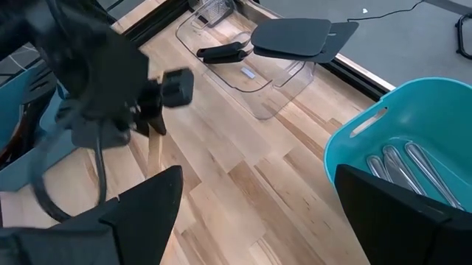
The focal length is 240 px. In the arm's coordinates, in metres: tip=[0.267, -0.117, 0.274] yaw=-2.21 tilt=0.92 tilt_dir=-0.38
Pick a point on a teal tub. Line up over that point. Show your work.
Teal tub: at (425, 107)
Where the gripper would land: (310, 237)
Gap right in the image: about 0.172 m
Gap up in the image: about 0.144 m
Image right, in the arm's axes = (cos(yaw), sin(yaw)) = (cos(-2.21), sin(-2.21)) = (-0.597, -0.803)
Image up, in the arm's axes = (-sin(yaw), cos(yaw)) = (0.803, -0.597)
Move = gap right * image right + gap up * image up = 0.172 * (-0.597, -0.803) + 0.144 * (0.803, -0.597) = (0.013, -0.224) m
New position = tip + move = (0.267, -0.117) + (0.013, -0.224) = (0.280, -0.341) m
Length of the move = sqrt(0.013^2 + (-0.224)^2) = 0.224 m
Lined up before moving (within 0.02 m)? 0.224 >= 0.02, so no
